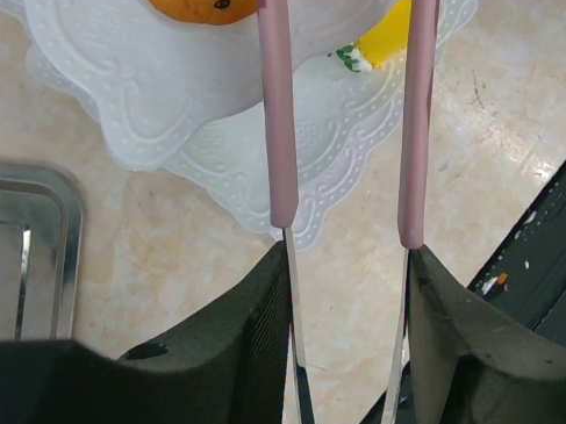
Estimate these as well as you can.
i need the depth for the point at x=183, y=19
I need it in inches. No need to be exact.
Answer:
6 inches
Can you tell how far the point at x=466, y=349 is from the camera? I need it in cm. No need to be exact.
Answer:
7 centimetres
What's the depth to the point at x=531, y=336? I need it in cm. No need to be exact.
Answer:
8 centimetres
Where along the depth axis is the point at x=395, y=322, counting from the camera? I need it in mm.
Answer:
404 millimetres
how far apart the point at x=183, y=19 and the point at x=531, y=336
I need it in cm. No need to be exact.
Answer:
12 centimetres
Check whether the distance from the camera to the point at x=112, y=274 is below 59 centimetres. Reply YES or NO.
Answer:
YES
